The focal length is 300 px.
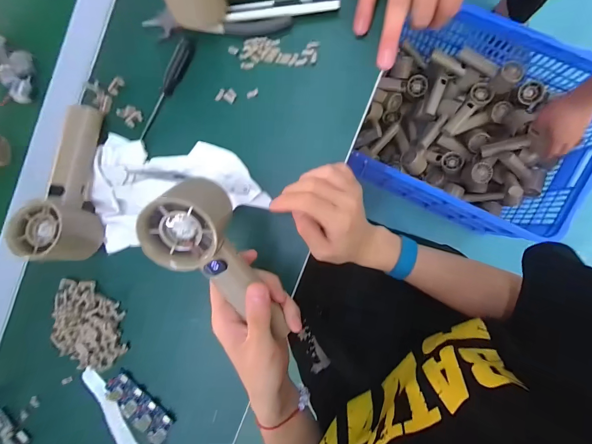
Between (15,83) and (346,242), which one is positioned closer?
(346,242)

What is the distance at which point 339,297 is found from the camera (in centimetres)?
44.4

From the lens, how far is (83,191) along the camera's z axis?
1.043 ft

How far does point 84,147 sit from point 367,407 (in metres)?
0.419

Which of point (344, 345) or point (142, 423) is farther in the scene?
point (344, 345)

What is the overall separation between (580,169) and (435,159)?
1.033 feet

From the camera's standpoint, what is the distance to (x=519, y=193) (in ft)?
2.209

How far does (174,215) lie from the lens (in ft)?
0.735

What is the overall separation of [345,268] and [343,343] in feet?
0.347

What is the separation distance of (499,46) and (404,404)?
0.822 meters

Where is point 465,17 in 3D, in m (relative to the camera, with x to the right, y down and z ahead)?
(0.391, -0.472, 0.676)

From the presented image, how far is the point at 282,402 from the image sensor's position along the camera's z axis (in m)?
0.289

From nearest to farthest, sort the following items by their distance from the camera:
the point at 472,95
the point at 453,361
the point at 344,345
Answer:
the point at 453,361 < the point at 344,345 < the point at 472,95

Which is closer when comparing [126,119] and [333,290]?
[126,119]

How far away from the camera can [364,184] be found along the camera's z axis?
0.959 m

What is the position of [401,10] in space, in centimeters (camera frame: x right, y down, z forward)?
(9.8, -19.5, 27.3)

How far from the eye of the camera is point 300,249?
1.018ft

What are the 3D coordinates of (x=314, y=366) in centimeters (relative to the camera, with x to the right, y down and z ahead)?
(2.8, 21.0, 43.4)

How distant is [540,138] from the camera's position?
678 mm

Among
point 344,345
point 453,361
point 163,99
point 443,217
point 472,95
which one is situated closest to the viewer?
point 453,361

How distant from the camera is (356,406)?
0.344m

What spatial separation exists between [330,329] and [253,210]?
0.230m

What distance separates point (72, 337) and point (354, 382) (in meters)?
0.339
